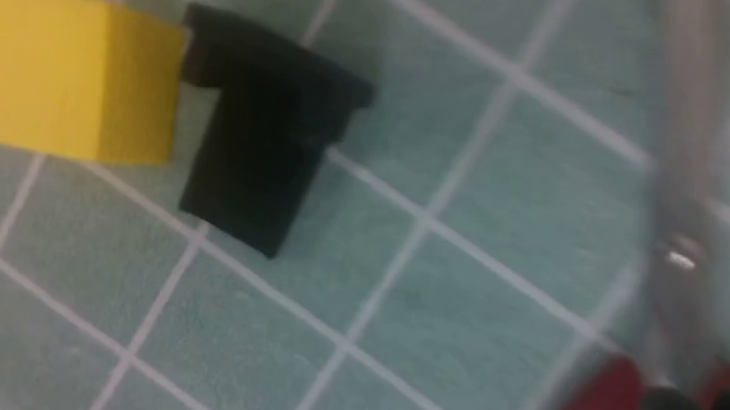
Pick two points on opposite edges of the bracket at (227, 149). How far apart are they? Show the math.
Real size ~ 4.8 cm
Endpoints: (192, 214), (287, 39)
Apparent size = sqrt((287 - 192)**2 + (214 - 39)**2) = 199 px
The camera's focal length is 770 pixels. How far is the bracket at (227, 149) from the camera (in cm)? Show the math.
Distance = focal length * real size / apparent size = 770 * 4.8 / 199 = 18.6 cm
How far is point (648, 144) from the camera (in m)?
0.182
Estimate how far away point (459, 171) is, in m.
0.192
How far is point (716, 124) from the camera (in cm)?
17.9
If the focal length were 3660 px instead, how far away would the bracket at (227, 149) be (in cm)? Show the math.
Distance = focal length * real size / apparent size = 3660 * 4.8 / 199 = 88.3 cm
